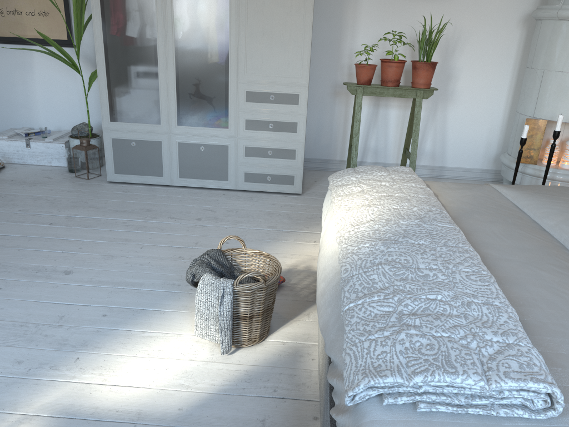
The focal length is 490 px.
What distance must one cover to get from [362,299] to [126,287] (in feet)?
4.73

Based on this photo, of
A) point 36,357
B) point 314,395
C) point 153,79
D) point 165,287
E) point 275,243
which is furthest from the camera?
point 153,79

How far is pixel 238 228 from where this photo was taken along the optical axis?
2.97 meters

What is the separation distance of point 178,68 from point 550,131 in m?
4.22

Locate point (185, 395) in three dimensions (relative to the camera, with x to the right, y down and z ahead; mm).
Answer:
(-329, 575, 1644)

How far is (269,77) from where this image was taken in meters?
3.28

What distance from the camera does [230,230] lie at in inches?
115

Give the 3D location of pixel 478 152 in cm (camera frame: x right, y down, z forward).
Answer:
(162, -59, 413)

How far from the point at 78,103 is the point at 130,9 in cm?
204

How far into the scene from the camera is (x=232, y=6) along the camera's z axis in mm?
3132

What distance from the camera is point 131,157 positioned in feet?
11.6

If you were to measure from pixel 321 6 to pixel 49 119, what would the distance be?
8.14 ft

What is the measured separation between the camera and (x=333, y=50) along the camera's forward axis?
3898 millimetres

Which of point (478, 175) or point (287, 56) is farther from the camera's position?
point (478, 175)

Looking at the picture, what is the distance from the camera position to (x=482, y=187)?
2153mm

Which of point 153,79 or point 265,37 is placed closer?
point 265,37

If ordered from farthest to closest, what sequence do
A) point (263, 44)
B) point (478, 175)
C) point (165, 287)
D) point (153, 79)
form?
point (153, 79) → point (478, 175) → point (263, 44) → point (165, 287)

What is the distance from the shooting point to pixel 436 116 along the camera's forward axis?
159 inches

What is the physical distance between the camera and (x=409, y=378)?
0.90 metres

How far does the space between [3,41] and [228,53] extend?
7.64 ft

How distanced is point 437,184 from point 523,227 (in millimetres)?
521

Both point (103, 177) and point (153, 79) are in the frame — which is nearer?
point (103, 177)

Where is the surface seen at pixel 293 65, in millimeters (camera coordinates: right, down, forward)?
(60, -1036, 3248)
